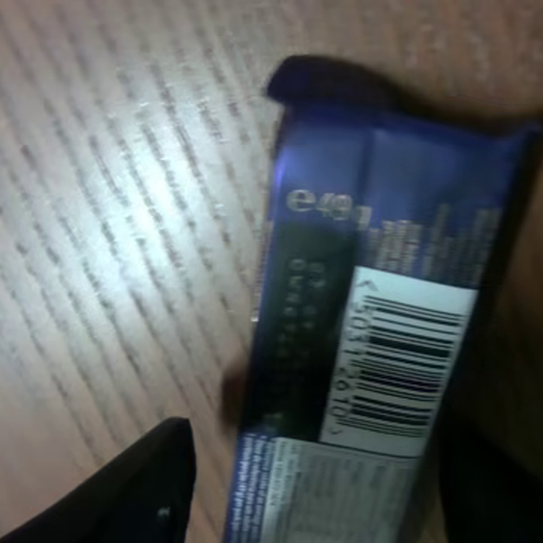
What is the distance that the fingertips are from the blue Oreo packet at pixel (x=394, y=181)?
0.054 m.
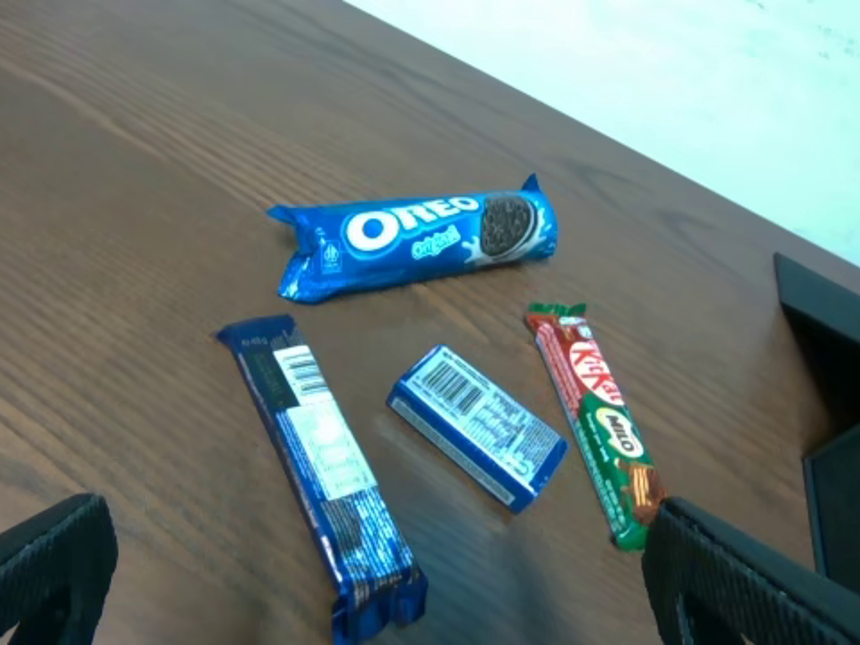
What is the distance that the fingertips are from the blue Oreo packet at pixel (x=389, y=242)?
0.218 m.
